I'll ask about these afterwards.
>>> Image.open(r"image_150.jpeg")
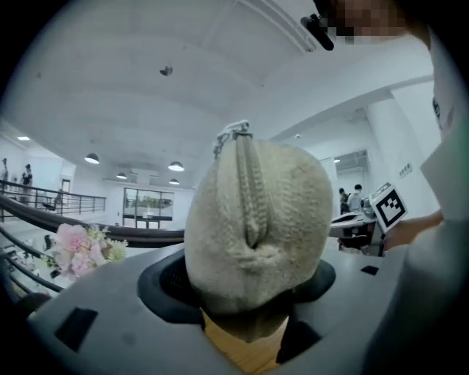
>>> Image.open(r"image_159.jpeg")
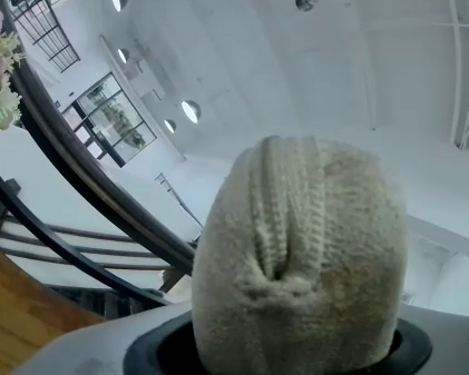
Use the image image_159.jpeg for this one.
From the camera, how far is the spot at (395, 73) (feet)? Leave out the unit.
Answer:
4.2
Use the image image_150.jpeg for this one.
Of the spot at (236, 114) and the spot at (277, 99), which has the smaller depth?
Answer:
spot at (277, 99)
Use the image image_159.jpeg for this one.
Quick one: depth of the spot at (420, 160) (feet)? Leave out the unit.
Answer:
3.6
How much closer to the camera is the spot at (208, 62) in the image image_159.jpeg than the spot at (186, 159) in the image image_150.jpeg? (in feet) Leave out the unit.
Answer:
3.5
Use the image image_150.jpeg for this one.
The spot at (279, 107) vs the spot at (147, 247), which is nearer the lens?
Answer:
spot at (147, 247)
